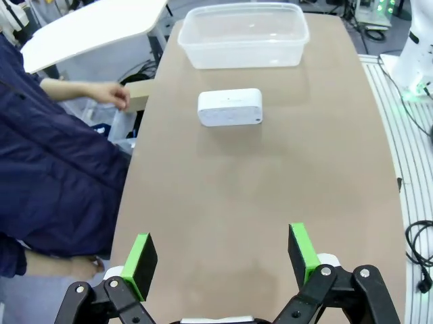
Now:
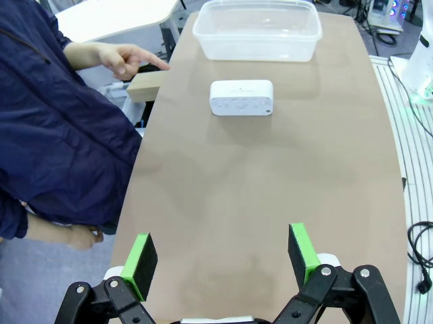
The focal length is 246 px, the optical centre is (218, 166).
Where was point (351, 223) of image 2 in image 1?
[347, 229]
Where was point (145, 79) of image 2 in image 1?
[135, 89]
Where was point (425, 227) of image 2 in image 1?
[423, 226]
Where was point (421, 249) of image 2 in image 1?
[420, 248]
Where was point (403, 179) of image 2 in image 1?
[398, 179]
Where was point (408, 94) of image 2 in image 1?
[400, 92]
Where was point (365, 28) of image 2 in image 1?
[353, 25]
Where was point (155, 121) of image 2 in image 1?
[144, 137]
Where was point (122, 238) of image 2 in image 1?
[117, 255]
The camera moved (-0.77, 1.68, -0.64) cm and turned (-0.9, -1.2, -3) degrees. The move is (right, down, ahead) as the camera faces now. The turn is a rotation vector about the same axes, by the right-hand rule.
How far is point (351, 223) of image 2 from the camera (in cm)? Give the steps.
Match in image 1: (347, 229)
Lens distortion: too large to triangulate
Estimated depth ~ 41.3 cm
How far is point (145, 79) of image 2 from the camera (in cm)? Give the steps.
Match in image 1: (135, 89)
Lens distortion: too large to triangulate
Estimated depth ~ 163.0 cm
